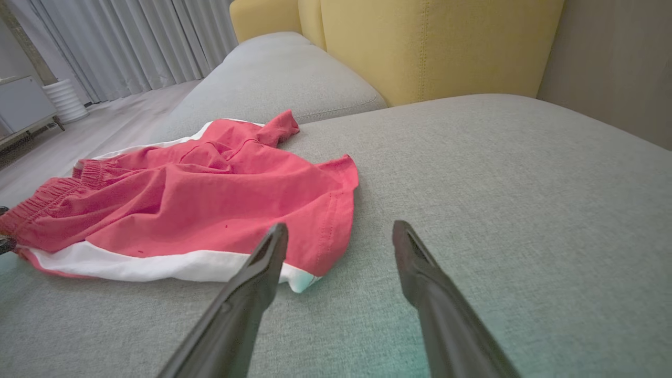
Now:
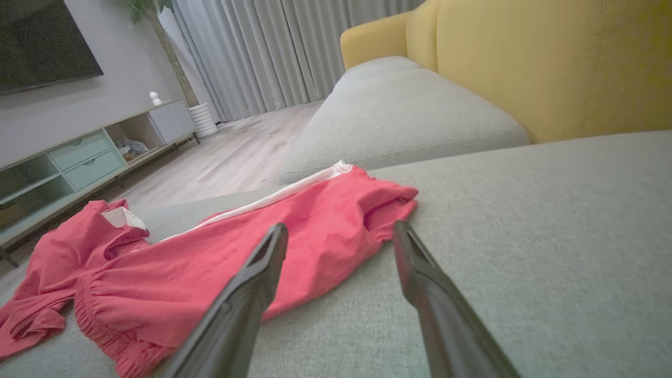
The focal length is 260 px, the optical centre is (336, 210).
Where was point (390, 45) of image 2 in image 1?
[283, 20]
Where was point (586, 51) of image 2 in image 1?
[417, 26]
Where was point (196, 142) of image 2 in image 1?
[59, 128]
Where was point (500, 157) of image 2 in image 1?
[342, 118]
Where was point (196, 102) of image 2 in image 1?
[53, 78]
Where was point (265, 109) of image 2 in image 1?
[149, 86]
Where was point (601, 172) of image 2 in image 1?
[408, 124]
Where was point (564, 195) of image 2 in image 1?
[374, 143]
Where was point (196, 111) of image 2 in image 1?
[54, 90]
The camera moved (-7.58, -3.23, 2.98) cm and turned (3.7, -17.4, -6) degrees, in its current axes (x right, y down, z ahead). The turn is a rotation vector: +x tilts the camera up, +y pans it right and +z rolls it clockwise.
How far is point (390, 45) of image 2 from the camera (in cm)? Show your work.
In image 1: (283, 20)
Lens distortion: small
Without the rotation = (283, 20) rotated by (-3.7, 17.4, 6) degrees = (382, 45)
Disparity in x = 382 - 390 = -8 px, too small to triangulate
Estimated depth ≈ 233.8 cm
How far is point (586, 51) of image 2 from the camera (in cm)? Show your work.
In image 1: (417, 26)
Lens distortion: too large to triangulate
Estimated depth ≈ 37.8 cm
